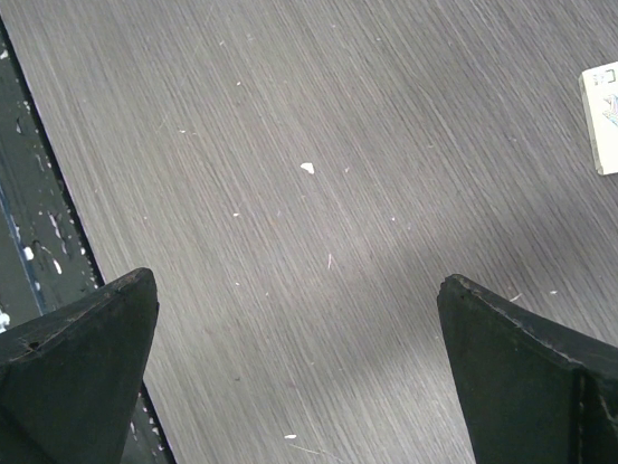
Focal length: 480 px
**Camera distance of the point at (x=26, y=65)? I need it in centimetres. Don't use digits.**
forty-one centimetres

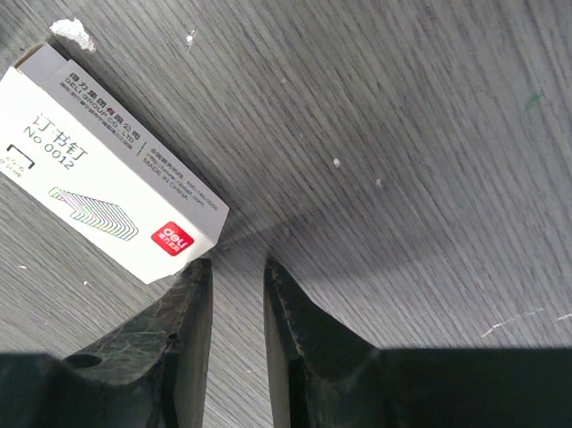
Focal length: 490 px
**Camera distance of the point at (x=82, y=344)? I need it in centimetres. Don't use digits.**
twenty centimetres

